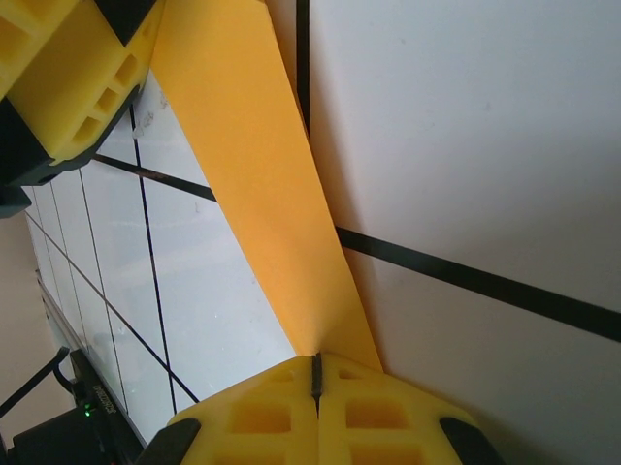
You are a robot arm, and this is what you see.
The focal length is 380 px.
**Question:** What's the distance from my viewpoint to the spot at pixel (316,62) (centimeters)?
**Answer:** 7.6 centimeters.

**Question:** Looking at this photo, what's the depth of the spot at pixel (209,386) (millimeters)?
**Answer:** 158 millimeters.

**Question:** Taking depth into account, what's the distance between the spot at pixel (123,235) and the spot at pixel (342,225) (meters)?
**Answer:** 0.153 meters.

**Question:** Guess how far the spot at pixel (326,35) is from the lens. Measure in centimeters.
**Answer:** 7.2 centimeters.

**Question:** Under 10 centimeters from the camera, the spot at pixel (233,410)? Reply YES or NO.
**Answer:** YES.

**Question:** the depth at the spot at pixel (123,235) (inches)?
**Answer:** 7.7 inches.

